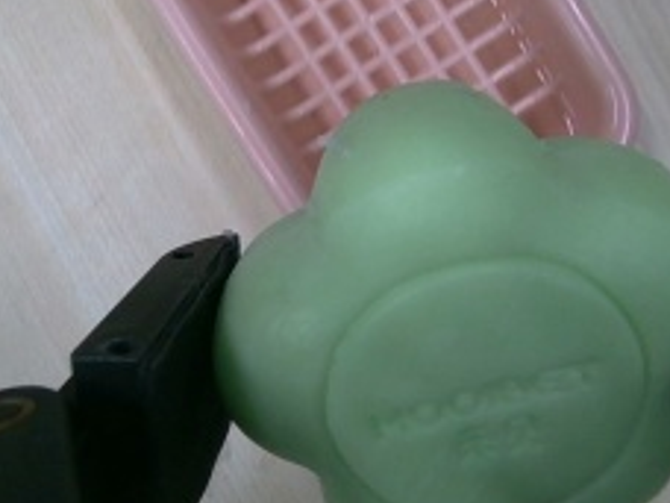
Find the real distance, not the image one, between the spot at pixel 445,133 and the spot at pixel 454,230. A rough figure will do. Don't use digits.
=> one centimetre
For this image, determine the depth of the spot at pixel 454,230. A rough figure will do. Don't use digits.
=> six centimetres
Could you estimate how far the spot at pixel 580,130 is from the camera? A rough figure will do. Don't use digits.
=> fifteen centimetres
